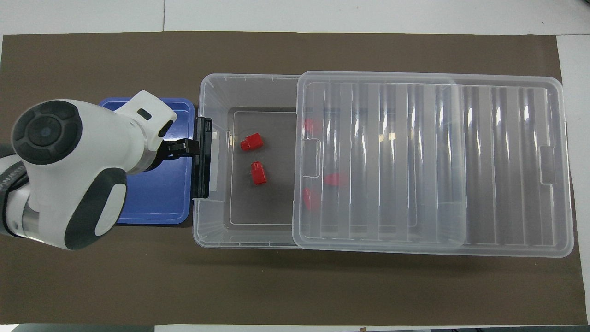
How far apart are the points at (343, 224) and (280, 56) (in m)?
0.510
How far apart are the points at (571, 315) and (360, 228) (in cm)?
64.5
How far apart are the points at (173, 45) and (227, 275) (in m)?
0.653
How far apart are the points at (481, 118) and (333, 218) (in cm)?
39.4
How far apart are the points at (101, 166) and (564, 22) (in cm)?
121.6
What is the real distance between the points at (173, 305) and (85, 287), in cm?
23.0
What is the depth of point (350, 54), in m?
0.891
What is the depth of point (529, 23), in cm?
91.1
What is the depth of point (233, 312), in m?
0.813
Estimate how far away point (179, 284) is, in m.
0.819
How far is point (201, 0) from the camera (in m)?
0.915
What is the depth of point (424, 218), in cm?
66.1
